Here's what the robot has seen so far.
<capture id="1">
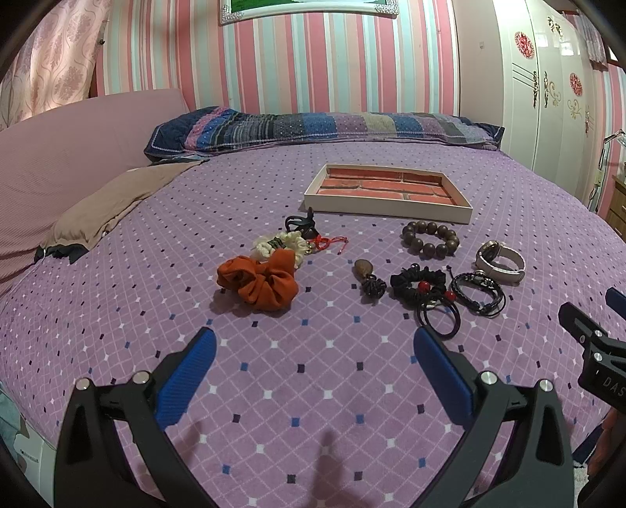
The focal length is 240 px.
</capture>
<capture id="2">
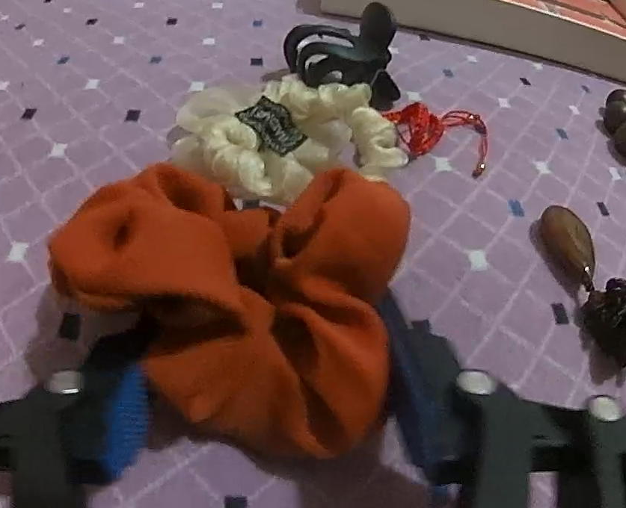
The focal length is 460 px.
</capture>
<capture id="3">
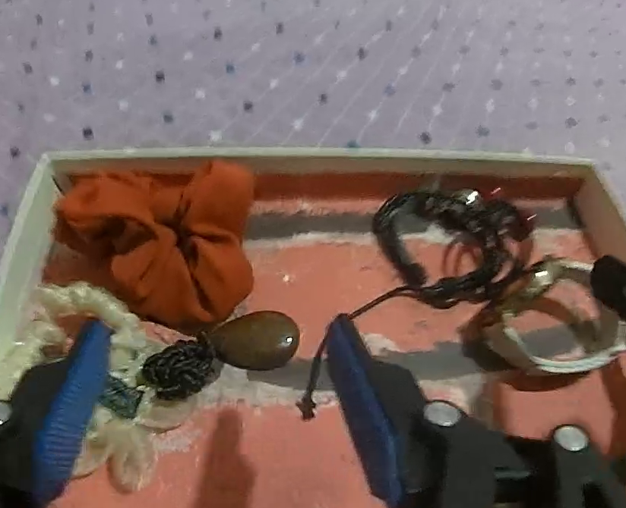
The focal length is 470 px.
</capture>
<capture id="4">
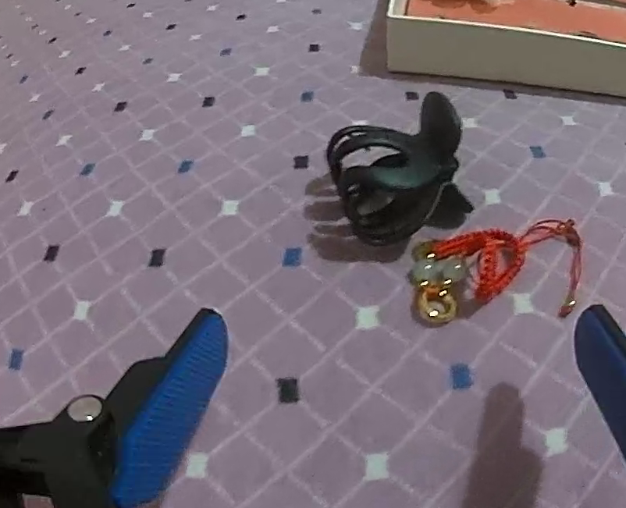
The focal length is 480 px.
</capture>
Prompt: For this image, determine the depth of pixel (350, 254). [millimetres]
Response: Roughly 176 mm.

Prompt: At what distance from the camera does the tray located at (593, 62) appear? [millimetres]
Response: Around 204 mm.

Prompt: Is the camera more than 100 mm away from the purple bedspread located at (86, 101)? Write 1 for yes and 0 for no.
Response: 1

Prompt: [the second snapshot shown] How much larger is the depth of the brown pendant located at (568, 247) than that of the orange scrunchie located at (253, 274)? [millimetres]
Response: The brown pendant located at (568, 247) is 47 mm farther back.

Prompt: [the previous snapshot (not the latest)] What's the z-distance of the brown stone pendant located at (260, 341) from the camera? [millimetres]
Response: About 193 mm.

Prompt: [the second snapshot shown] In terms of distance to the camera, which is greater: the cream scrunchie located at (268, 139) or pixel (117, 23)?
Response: Probably pixel (117, 23).

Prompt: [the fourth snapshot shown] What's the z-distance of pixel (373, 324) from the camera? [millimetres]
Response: Estimated at 158 mm.

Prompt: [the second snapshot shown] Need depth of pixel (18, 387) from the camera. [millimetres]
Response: Roughly 110 mm.

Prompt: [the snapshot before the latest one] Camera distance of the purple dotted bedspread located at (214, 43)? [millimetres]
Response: The depth is 339 mm.

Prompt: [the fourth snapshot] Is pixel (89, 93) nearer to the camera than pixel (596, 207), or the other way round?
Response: pixel (596, 207)

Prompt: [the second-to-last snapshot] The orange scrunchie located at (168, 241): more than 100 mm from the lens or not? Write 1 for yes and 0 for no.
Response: 1

